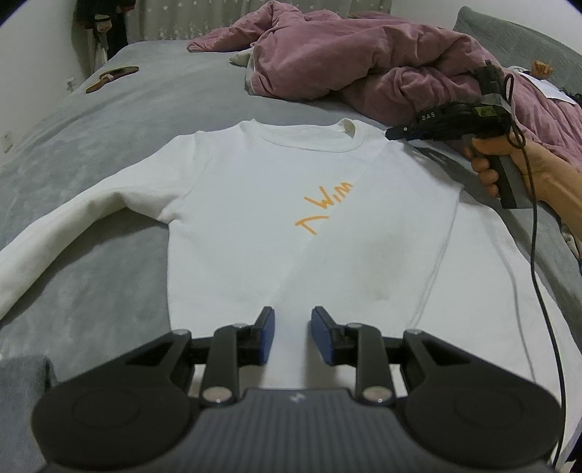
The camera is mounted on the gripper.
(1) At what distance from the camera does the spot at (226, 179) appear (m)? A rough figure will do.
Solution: 0.24 m
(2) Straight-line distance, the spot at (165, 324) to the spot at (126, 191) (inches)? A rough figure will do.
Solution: 4 in
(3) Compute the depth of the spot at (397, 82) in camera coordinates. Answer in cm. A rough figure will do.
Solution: 36 cm
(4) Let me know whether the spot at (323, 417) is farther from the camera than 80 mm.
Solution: No
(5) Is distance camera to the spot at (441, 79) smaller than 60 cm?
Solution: Yes
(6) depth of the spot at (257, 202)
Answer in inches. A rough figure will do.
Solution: 9 in
